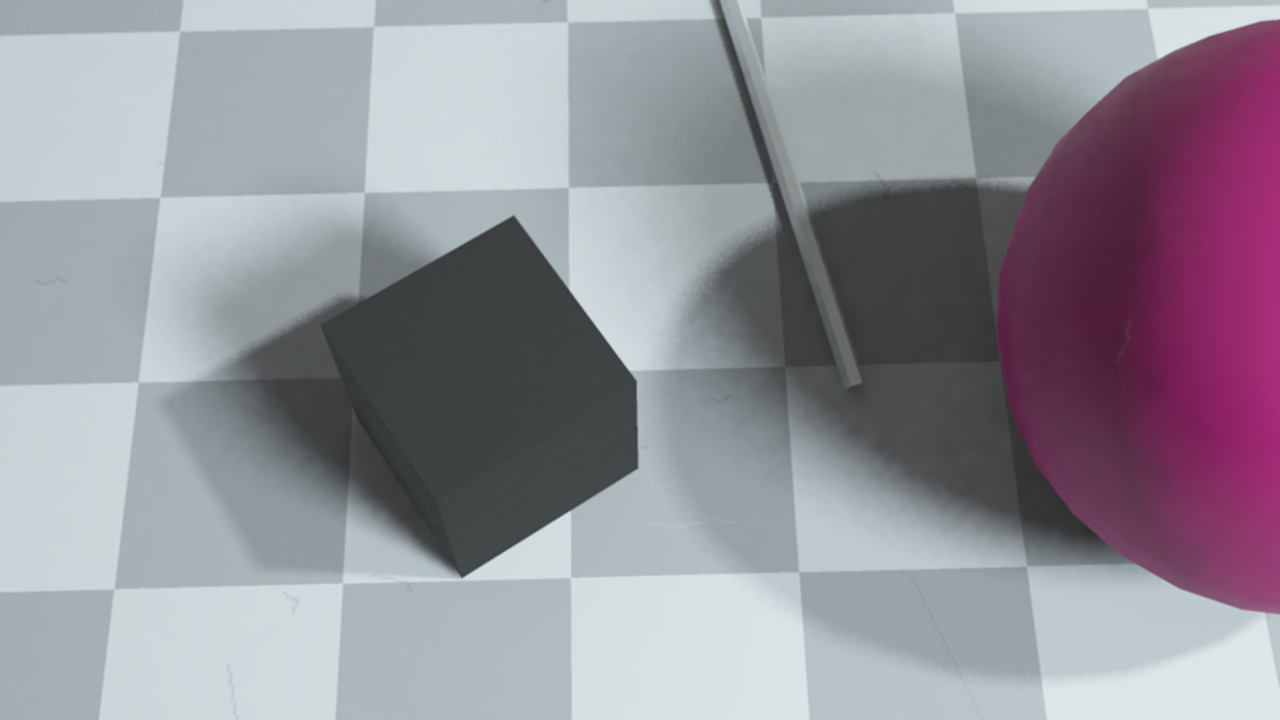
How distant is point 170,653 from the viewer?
230 mm

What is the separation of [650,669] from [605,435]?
0.033 m

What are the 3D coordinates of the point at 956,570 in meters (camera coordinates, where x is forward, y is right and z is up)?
(0.234, 0.044, -0.029)

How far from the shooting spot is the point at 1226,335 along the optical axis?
0.179 meters

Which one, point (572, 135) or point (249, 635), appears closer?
point (249, 635)

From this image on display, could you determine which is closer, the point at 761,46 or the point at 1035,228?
the point at 1035,228

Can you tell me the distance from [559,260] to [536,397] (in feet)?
0.155

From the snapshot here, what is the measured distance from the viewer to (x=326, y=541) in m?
0.237

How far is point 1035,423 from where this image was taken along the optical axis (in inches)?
8.08

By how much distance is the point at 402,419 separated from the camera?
0.697 ft

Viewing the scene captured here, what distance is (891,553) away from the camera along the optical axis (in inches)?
9.27

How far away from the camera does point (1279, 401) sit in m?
0.178

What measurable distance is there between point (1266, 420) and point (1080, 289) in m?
0.026

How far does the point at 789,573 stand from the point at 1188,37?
0.374 feet

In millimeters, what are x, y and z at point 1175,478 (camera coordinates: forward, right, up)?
(187, 60, -13)

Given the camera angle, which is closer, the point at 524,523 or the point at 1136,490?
the point at 1136,490

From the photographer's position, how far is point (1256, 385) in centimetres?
17.8

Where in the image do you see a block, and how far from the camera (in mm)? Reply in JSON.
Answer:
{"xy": [488, 393], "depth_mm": 214}
